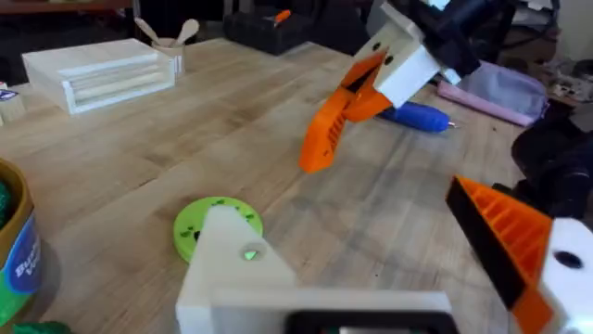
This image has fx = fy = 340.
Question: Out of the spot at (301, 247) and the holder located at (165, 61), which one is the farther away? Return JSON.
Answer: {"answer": "holder located at (165, 61)"}

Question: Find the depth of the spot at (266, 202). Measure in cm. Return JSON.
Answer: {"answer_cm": 42.7}

